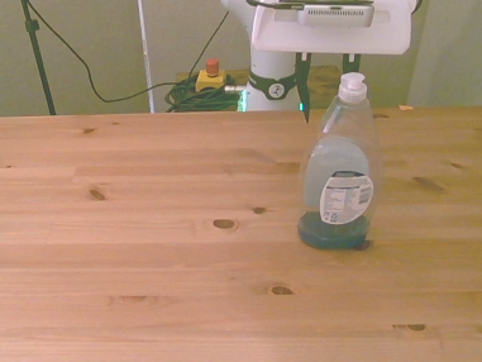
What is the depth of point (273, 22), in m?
0.634
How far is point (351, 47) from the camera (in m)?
0.630
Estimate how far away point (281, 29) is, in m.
0.636
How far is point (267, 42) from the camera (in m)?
0.645
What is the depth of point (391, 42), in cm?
62.0
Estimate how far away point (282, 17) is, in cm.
63.2
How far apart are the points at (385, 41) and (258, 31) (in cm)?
15.8
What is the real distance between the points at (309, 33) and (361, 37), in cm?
6.4
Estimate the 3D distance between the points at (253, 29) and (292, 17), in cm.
5.2
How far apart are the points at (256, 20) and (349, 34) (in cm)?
11.9
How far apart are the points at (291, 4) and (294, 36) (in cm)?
4.0
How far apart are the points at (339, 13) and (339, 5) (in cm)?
1.9
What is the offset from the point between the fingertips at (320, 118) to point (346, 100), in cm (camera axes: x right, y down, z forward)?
2.7, -2.2, -2.7
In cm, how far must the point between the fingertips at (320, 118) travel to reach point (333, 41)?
11.3
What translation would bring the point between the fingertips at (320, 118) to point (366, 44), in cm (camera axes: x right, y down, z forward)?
4.1, -8.8, -6.7
